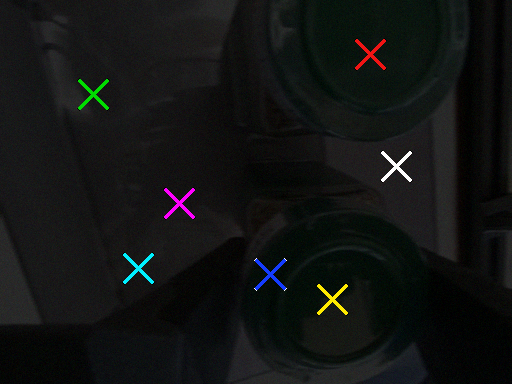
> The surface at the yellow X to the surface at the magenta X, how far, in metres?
0.119 m or so.
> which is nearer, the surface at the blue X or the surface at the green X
The surface at the blue X.
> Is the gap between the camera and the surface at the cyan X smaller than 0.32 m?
Yep
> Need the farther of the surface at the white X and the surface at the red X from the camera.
the surface at the white X
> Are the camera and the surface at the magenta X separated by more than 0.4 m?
Nope
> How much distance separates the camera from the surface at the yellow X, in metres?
Approximately 0.078 m.
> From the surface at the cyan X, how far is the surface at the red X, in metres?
My estimate is 0.159 m.
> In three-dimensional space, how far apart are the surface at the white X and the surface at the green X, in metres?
It comes to 0.163 m.
